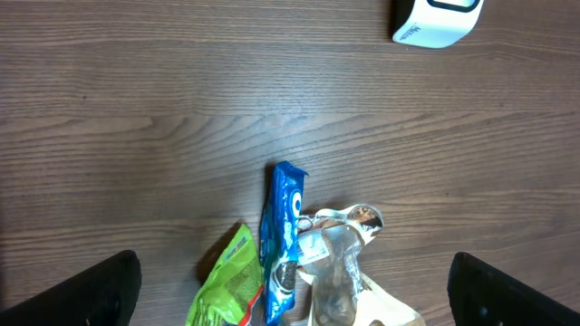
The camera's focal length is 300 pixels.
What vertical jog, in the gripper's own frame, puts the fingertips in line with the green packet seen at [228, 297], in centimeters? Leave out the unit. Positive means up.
-18.9
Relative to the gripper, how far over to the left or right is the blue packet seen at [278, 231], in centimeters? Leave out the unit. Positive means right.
-1.4
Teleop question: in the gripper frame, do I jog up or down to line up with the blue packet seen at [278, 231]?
down
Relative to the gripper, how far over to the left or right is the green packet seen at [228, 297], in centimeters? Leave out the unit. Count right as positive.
-6.5
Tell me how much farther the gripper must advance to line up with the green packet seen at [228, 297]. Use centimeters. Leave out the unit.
14.3
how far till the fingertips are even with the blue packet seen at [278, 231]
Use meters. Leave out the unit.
0.197
